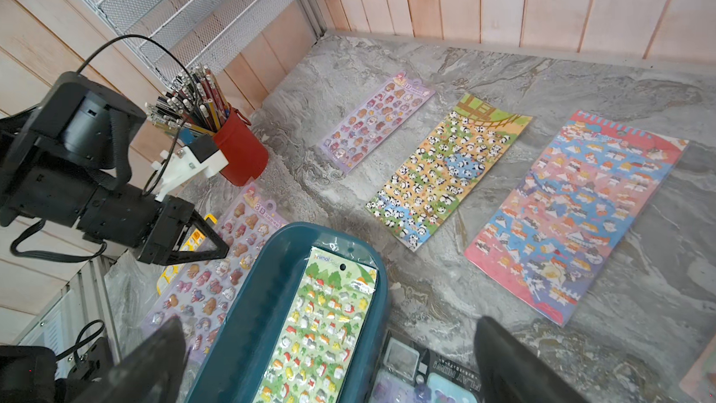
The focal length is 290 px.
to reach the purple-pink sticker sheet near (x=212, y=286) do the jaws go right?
No
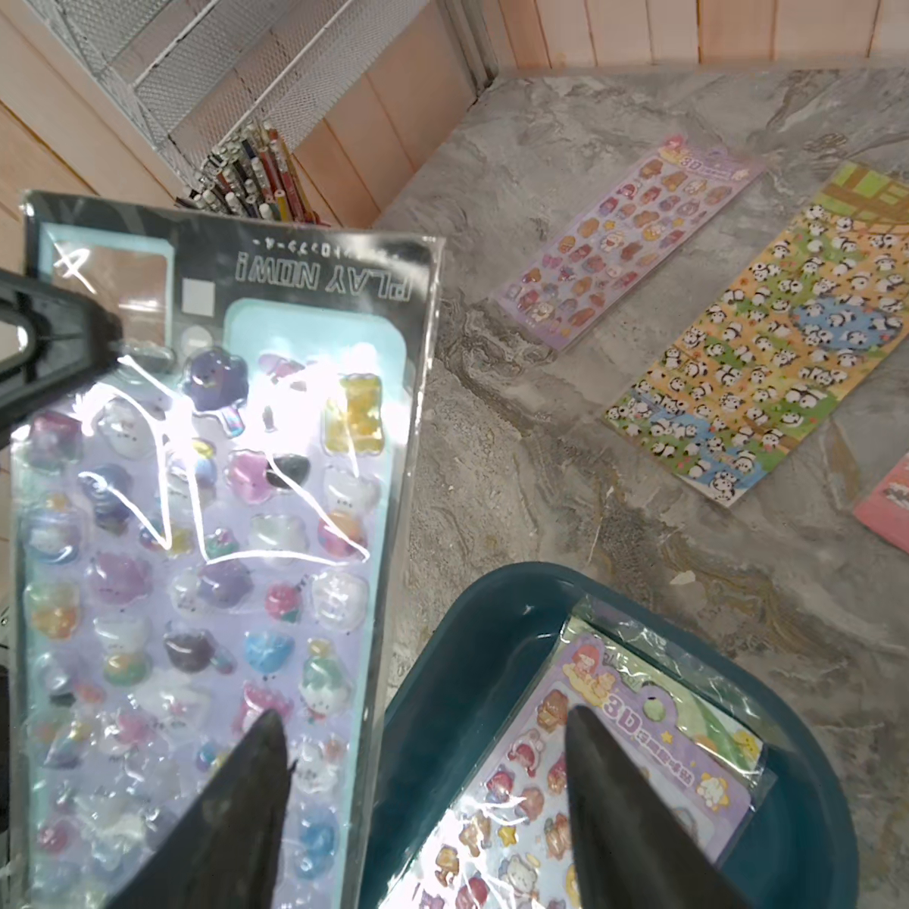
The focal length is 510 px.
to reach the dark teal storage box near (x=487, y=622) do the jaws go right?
Yes
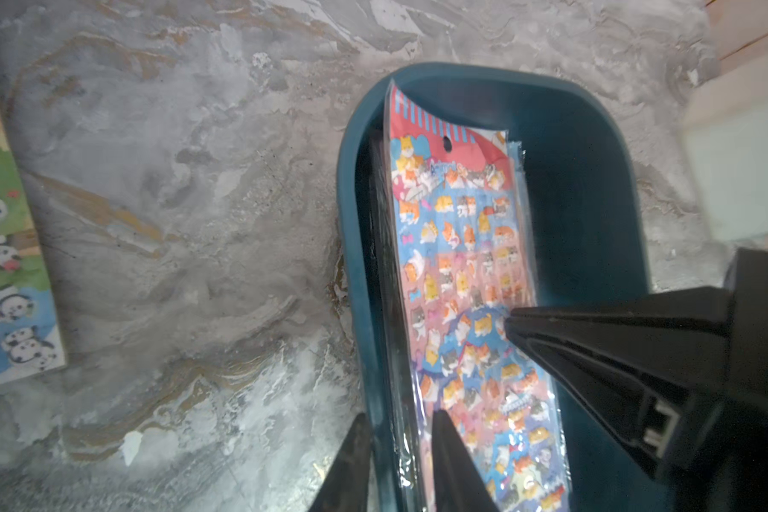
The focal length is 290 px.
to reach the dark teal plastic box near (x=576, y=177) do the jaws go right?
Yes
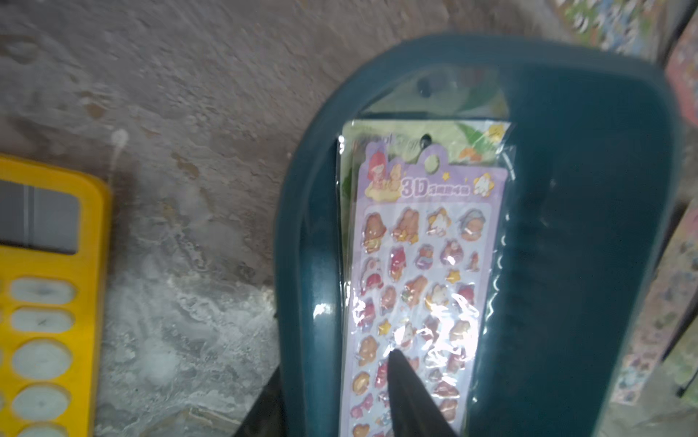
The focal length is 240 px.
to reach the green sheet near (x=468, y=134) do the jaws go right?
Yes
